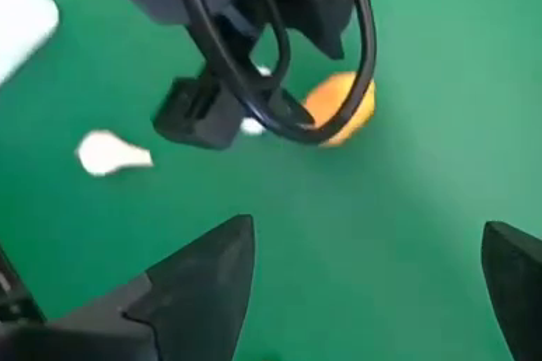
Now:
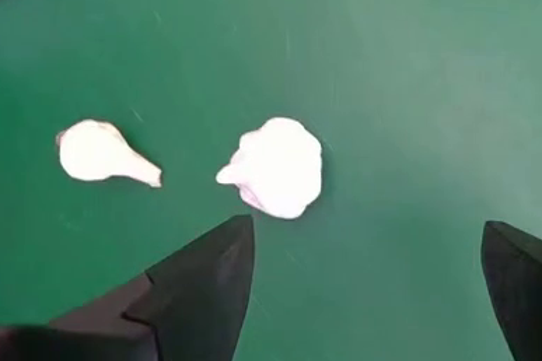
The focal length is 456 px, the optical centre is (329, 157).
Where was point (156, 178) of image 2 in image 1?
[149, 159]
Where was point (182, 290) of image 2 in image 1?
on the gripper
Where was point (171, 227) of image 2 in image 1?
[169, 189]
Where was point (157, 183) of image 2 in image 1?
[151, 164]
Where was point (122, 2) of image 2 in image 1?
[93, 58]
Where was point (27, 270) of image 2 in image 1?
[78, 255]
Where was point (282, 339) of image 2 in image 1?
[261, 232]
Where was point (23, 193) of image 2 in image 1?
[60, 205]
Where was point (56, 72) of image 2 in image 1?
[61, 117]
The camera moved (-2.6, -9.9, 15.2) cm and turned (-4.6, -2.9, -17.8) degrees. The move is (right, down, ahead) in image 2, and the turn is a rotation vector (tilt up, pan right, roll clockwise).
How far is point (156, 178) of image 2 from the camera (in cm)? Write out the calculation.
In image 1: (149, 159)
Lens distortion: small
Without the rotation = (149, 159) rotated by (4.6, 2.9, 17.8) degrees = (187, 72)
Parallax in y = 72 - 178 = -106 px
Pixels from centre = 72 - 157 = -85 px
Depth = (focal length * move down - pixels from centre * move ahead) / parallax = (456 * (-9.9) - (-85) * 15.2) / (-106) = (-4514.4 - (-1292)) / (-106) = -3222.4 / (-106) = 30.4 cm
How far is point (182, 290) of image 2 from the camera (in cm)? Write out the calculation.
In image 1: it moves with the camera, so can't triangulate
Estimated depth ≈ 6.8 cm
